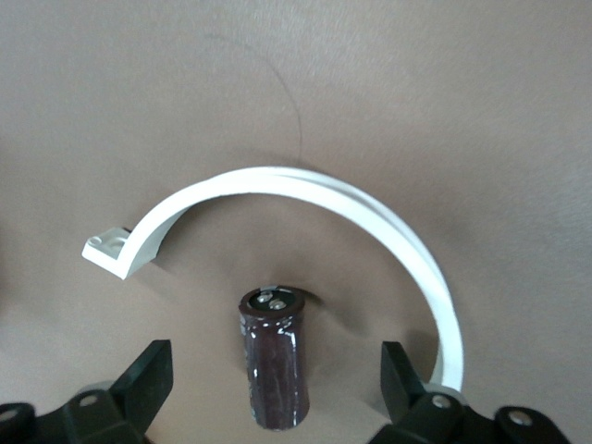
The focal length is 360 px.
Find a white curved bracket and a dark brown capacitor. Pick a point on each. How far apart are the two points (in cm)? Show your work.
White curved bracket: at (307, 189), depth ≈ 13.2 cm
Dark brown capacitor: at (275, 361), depth ≈ 15.8 cm
Offset in the image plane ≈ 7.4 cm
Depth offset = 15.8 - 13.2 = 2.6 cm
Straight-line distance = √(offset in the image plane² + depth offset²) = √(7.4² + 2.6²) = 7.8 cm
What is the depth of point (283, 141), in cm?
15.3
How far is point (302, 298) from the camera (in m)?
0.164
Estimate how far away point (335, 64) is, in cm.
13.8
